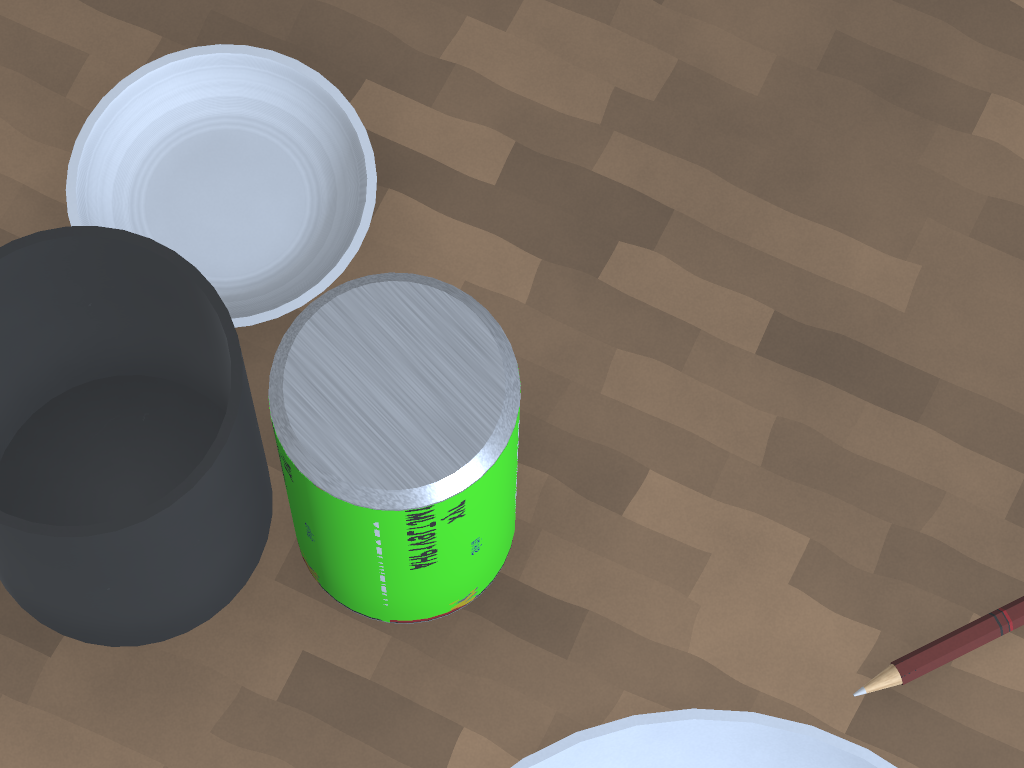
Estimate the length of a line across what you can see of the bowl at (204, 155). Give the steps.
Real size ≈ 9.4 cm
Edge pixels: (106, 94), (357, 250)
Size in pixels = √((357 - 106)² + (250 - 94)²) = 296 px
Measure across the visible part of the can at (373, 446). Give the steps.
Real size ≈ 6.4 cm
Edge pixels: (276, 443), (517, 452)
Size in pixels = √((517 - 276)² + (452 - 443)²) = 241 px
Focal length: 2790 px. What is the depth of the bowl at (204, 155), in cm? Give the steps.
Depth = focal length × real size / size in pixels = 2790 × 9.4 / 296 = 88.6 cm
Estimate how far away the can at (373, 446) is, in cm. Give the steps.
Depth = focal length × real size / size in pixels = 2790 × 6.4 / 241 = 74.1 cm
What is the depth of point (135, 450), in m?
0.844
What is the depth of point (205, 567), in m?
0.788
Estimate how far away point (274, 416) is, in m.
0.727
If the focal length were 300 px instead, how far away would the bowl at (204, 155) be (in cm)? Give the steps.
Depth = focal length × real size / size in pixels = 300 × 9.4 / 296 = 9.5 cm
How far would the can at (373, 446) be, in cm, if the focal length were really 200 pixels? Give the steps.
Depth = focal length × real size / size in pixels = 200 × 6.4 / 241 = 5.3 cm
